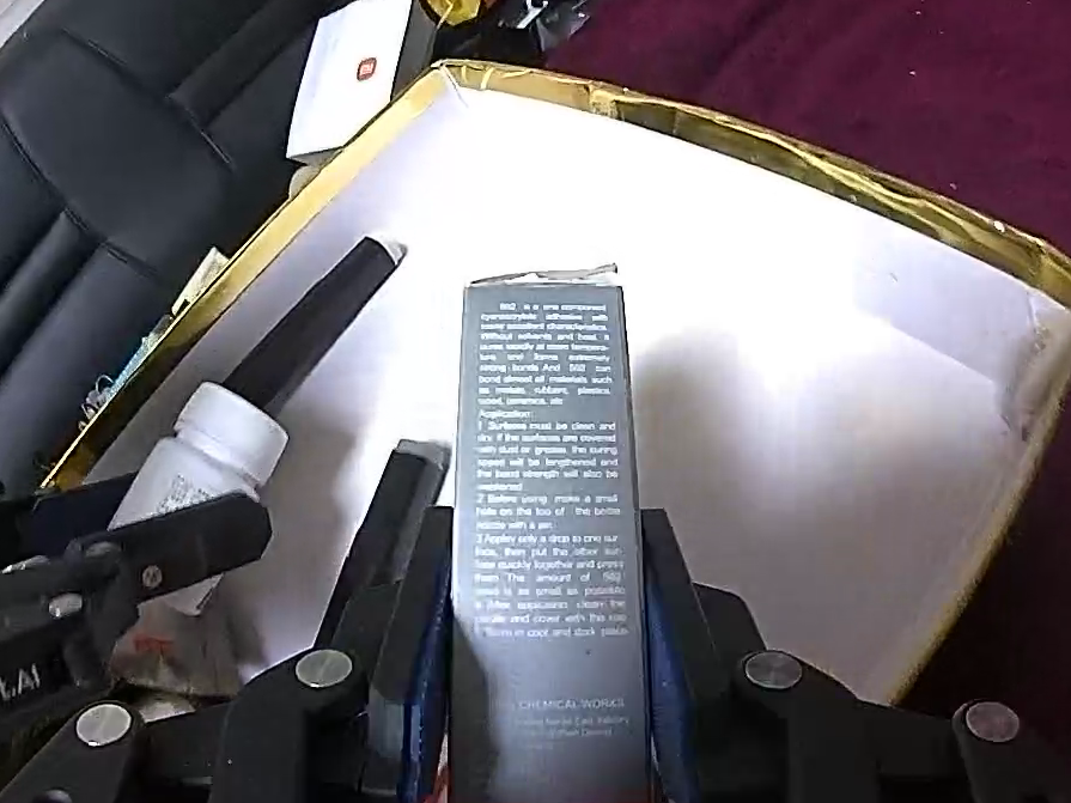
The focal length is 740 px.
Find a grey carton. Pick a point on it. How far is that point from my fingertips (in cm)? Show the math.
Where the fingertips would meet: pixel (543, 539), depth ≈ 12.9 cm
Grey carton: pixel (549, 542), depth ≈ 10.0 cm
Ahead = object depth − fingertip depth = 10.0 − 12.9 = -2.9 cm
Right of the fingertips ≈ 0.1 cm
Down from the fingertips ≈ -0.8 cm
Distance = √(ahead² + right² + down²) = √((-2.9)² + 0.1² + (-0.8)²) = 3.0 cm
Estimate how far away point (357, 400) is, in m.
0.234
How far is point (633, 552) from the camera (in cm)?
9.9
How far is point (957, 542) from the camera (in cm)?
13.9
